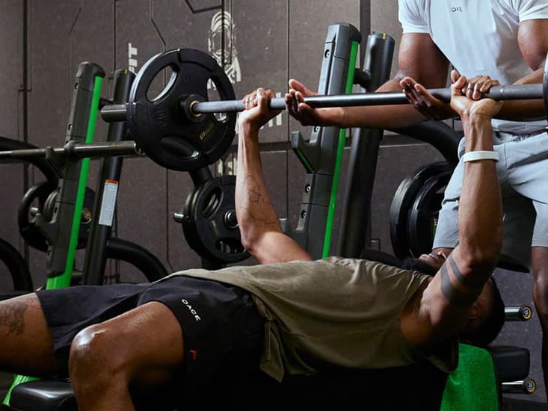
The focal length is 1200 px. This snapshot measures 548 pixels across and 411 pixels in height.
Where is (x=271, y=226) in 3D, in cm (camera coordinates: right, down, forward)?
(-1, 5, 274)

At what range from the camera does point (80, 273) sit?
5267 millimetres

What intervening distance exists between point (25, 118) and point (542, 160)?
456 cm

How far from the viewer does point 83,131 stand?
4126 mm

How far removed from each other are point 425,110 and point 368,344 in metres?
0.47

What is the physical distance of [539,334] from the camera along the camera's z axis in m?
3.88

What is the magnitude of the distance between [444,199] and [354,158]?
1.17 ft

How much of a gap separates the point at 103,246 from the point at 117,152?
63 cm

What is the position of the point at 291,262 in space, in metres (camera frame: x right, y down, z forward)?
(0.04, 0.11, 2.33)

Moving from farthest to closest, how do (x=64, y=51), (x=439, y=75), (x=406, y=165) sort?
(x=64, y=51)
(x=406, y=165)
(x=439, y=75)

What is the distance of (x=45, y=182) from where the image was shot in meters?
4.62

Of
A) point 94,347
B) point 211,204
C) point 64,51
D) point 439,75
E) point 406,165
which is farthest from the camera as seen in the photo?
point 64,51

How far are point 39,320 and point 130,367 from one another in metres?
0.36

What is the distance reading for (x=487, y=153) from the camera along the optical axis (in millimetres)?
2127

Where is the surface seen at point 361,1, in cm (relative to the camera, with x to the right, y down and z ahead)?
(33, -76, 447)

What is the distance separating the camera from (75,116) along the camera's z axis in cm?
416

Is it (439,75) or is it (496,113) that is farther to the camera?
(439,75)

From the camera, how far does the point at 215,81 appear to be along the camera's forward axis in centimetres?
320

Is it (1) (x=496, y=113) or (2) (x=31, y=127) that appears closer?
(1) (x=496, y=113)

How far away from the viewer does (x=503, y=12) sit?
270 centimetres

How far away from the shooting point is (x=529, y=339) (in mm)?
3901

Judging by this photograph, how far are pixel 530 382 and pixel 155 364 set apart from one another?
1049 mm

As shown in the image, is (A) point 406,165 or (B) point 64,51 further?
(B) point 64,51
